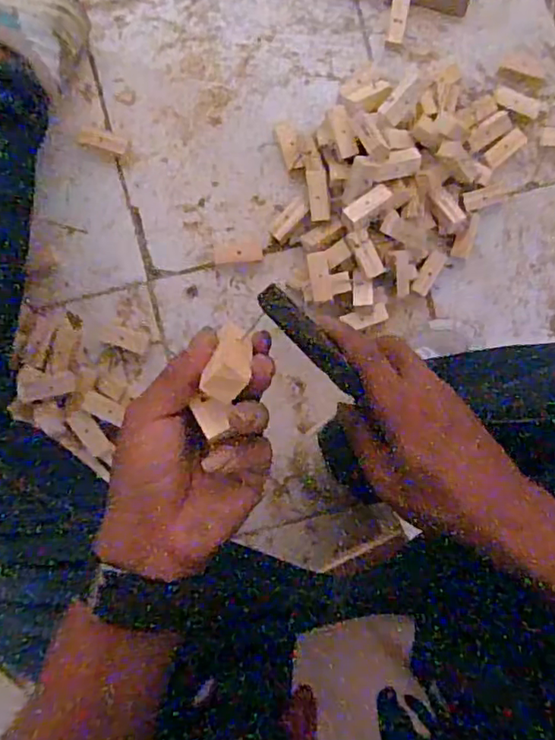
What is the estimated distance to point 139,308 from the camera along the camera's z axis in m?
0.631

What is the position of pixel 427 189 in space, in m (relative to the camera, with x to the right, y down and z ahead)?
(0.162, -0.196, 0.587)

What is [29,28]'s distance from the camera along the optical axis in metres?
0.524

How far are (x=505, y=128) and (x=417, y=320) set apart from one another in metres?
0.235

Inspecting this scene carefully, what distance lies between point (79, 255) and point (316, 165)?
273 millimetres

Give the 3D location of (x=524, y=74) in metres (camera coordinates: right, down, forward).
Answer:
(0.281, -0.339, 0.607)

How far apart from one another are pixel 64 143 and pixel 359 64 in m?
0.333

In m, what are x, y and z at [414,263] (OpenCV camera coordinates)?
(0.152, -0.121, 0.607)

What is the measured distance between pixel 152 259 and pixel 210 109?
175 millimetres

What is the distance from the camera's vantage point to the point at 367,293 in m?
0.598

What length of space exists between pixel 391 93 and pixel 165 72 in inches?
9.60

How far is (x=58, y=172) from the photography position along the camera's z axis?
0.614m

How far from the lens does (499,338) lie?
653 mm

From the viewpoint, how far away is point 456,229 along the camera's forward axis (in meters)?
0.600

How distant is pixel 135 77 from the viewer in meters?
0.607

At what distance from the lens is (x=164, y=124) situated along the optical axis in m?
0.615

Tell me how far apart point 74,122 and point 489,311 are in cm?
50.5

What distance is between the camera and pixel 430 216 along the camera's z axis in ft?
1.957
